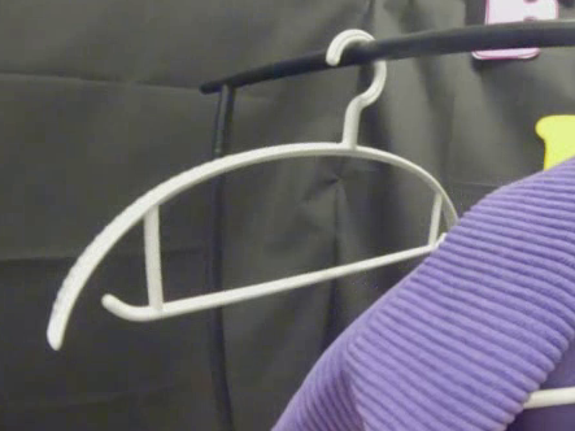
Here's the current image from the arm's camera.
pixel [110, 357] farther than the purple ribbed sweater at [515, 320] by:
0.693 m.
camera depth of pixel [374, 282]:
0.953 m.
pixel [253, 117] depth (from camera):
0.970 m.
